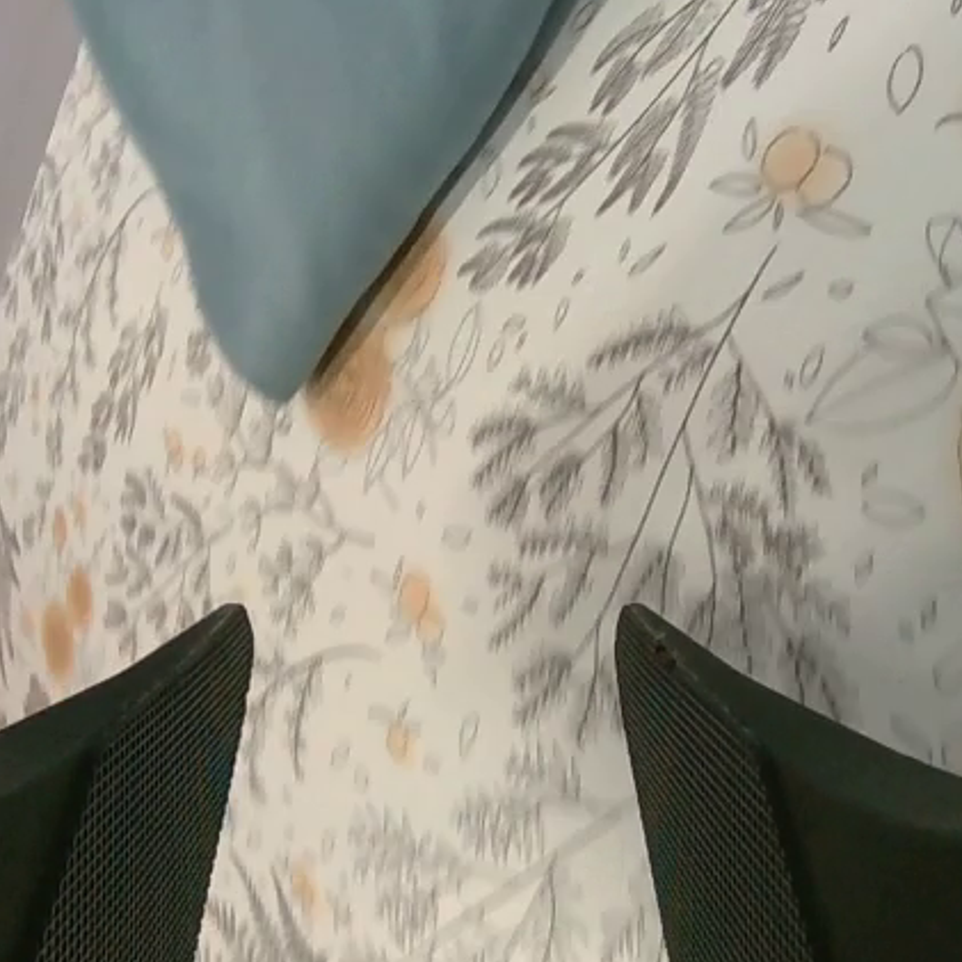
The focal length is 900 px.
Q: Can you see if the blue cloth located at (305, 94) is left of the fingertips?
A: Yep
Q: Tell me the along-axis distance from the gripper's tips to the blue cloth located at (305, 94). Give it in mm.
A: Approximately 140 millimetres
